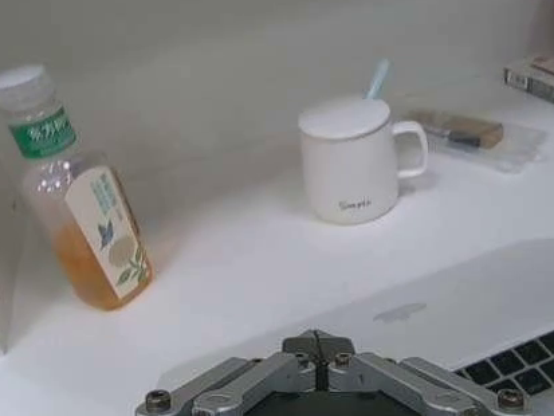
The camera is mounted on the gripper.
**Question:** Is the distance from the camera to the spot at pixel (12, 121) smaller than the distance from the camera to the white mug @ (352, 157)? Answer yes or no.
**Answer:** yes

